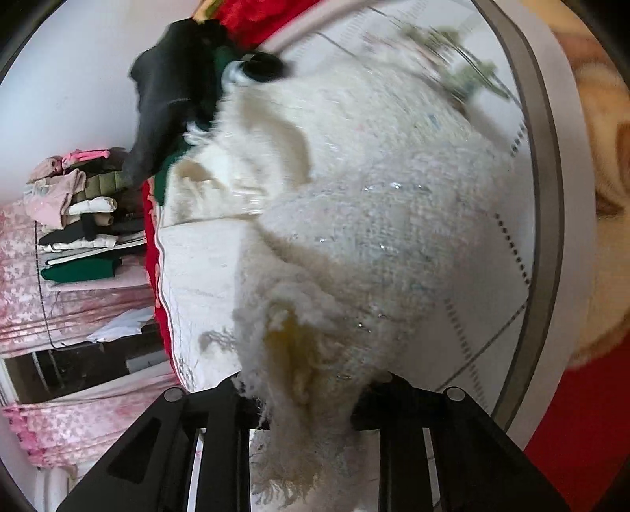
The surface at <368, 423> is how far from the surface at <136, 297>? No need to be exact. Reply in plain English.
Answer:
Close to 222 cm.
What depth does the camera see the surface at <136, 297> at? No need to be exact. Reply in plain English.
Answer:
It's roughly 165 cm from the lens.
How far is the surface at <177, 78> from the surface at <133, 412>? No need to be exact. Reply in plain English.
Answer:
Around 287 cm.
Depth difference? the surface at <133, 412> vs. the surface at <177, 78>. No need to be exact. Reply in plain English.
Answer:
I'd say 143 cm.
Tell me the distance between the camera and the surface at <368, 423>. No need to be exact. Reply in plain English.
Answer:
Somewhere near 7 cm.
